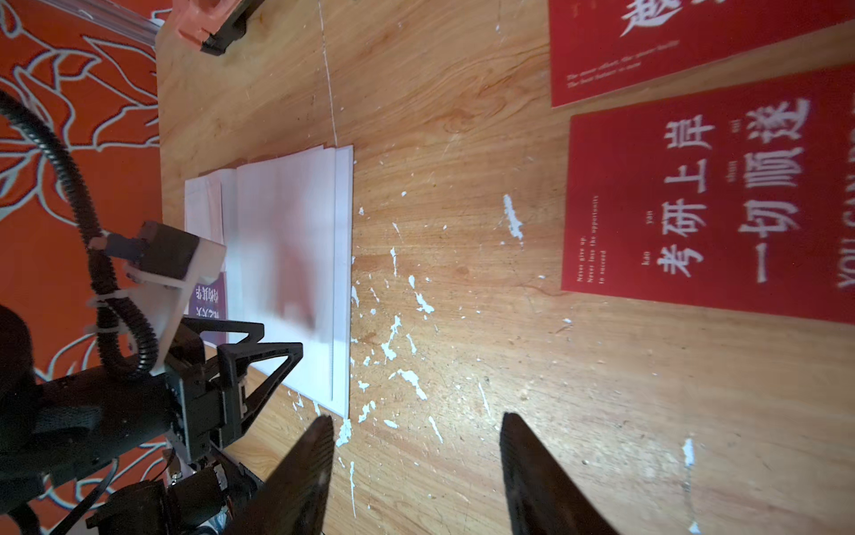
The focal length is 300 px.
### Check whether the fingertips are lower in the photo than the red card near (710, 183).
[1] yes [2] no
1

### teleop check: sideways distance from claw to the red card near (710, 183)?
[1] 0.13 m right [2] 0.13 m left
1

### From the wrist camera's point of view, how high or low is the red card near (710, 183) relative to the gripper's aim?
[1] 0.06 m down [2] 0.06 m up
2

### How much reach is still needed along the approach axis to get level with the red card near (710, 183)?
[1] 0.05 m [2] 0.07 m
2

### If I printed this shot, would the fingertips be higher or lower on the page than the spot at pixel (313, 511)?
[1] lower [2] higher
2

